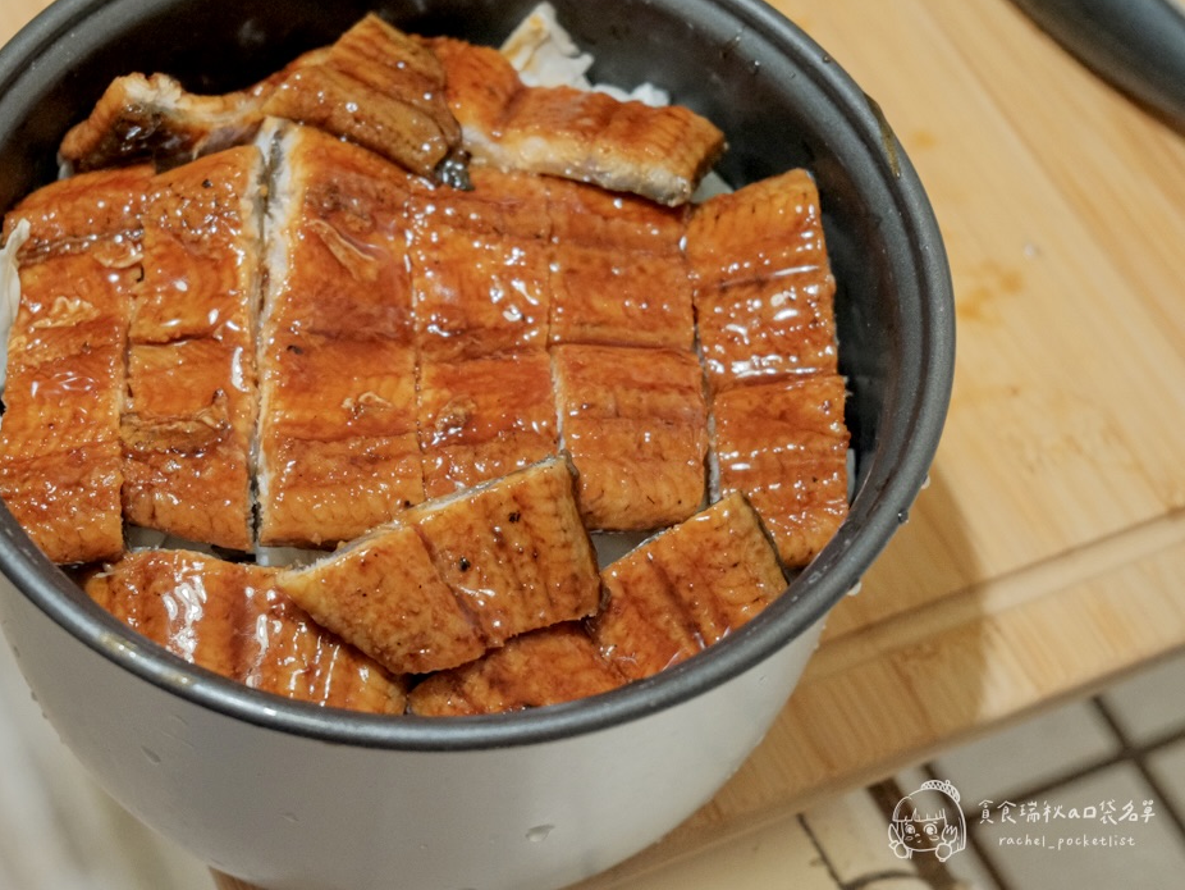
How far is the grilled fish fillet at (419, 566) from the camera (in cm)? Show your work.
Endpoints: (277, 585), (572, 480)
True size ≈ 6.3 cm
Size in the image = sqrt((572 - 277)^2 + (585 - 480)^2) = 313 px
Focal length ≈ 2770 px
Distance from the camera = focal length * true size / size in the image = 2770 * 6.3 / 313 = 55.8 cm
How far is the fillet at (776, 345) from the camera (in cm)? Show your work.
Endpoints: (749, 185), (798, 569)
True size ≈ 8.4 cm
Size in the image = sqrt((798 - 749)^2 + (569 - 185)^2) = 387 px
Distance from the camera = focal length * true size / size in the image = 2770 * 8.4 / 387 = 60.1 cm
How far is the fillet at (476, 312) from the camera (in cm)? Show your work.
Endpoints: (478, 167), (490, 479)
True size ≈ 6.7 cm
Size in the image = sqrt((490 - 478)^2 + (479 - 167)^2) = 312 px
Distance from the camera = focal length * true size / size in the image = 2770 * 6.7 / 312 = 59.5 cm
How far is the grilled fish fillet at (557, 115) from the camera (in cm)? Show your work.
Endpoints: (428, 46), (723, 138)
True size ≈ 7.0 cm
Size in the image = sqrt((723 - 428)^2 + (138 - 46)^2) = 309 px
Distance from the camera = focal length * true size / size in the image = 2770 * 7.0 / 309 = 62.8 cm
